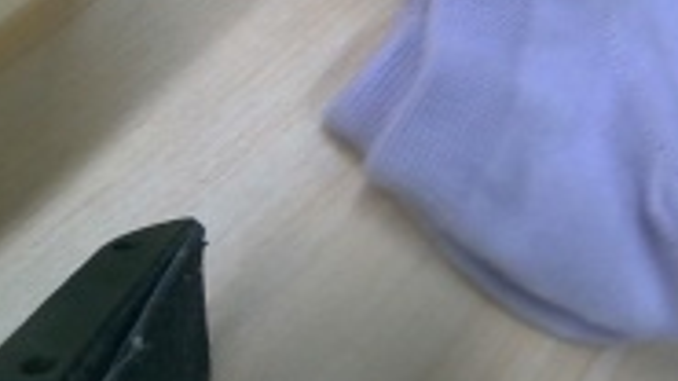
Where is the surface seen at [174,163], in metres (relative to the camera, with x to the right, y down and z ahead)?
(-0.026, -0.004, 0.131)

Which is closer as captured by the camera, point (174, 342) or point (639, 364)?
point (174, 342)

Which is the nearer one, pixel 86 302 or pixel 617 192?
pixel 86 302

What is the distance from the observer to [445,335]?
0.424ft

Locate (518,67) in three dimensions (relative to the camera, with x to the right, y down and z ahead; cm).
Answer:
(3.1, -2.1, 13.4)

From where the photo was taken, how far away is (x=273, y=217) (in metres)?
0.131

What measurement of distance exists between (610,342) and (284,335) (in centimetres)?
5.6

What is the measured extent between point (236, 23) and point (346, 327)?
0.056 meters

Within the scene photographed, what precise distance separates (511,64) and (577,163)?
2.0 centimetres

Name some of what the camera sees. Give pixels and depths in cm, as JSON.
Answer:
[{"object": "pale lilac ankle sock", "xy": [665, 34], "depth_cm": 15.0}]

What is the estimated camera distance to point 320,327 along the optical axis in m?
0.126

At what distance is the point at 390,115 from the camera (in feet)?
0.428

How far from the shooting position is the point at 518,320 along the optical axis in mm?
132

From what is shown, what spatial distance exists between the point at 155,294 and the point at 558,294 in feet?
0.237

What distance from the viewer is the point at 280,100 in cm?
13.8

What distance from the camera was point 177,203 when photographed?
12.9cm

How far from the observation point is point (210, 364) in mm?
119

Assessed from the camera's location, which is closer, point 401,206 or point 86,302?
point 86,302
